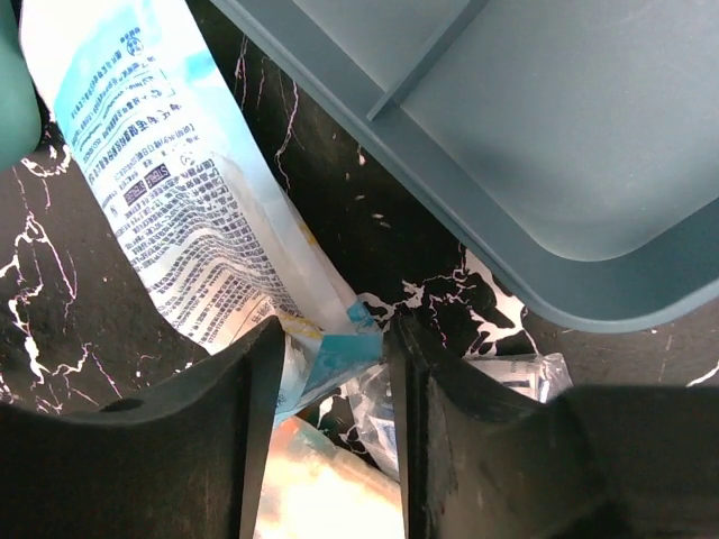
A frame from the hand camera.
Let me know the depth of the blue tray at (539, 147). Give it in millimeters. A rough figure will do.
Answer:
Approximately 111 millimeters.
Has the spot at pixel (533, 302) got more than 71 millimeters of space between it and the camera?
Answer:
Yes.
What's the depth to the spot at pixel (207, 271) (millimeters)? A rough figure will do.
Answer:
The camera is 130 millimeters from the spot at pixel (207, 271).
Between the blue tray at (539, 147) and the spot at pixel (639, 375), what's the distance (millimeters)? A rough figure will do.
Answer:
78 millimeters
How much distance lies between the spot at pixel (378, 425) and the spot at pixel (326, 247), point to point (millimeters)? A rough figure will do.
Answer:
Roughly 77 millimeters in a straight line.
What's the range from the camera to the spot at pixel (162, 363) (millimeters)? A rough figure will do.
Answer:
204 millimeters or so.
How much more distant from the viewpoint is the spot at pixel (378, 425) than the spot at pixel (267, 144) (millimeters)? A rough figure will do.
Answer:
About 39 millimeters further away.
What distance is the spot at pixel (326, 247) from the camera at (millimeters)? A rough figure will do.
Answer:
147 millimeters.
